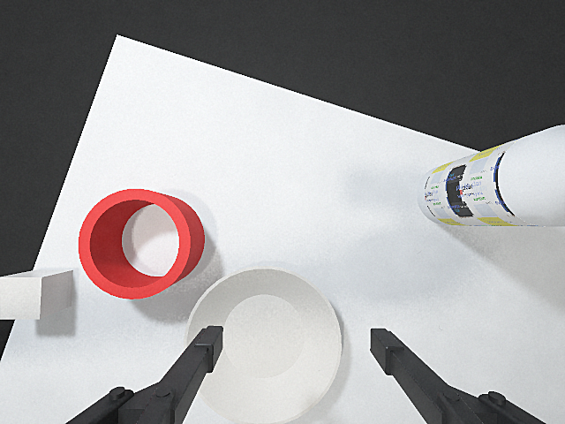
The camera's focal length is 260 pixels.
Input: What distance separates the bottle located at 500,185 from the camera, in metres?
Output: Maybe 0.181 m.
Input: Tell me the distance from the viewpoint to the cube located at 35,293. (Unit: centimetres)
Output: 23.3 cm or so.
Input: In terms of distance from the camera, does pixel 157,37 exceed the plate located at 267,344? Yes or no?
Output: yes
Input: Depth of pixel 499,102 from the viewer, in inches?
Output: The depth is 46.6 in.
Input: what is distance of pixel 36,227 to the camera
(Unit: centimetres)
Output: Looks like 109.0 cm.
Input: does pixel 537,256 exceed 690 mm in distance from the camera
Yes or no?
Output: no
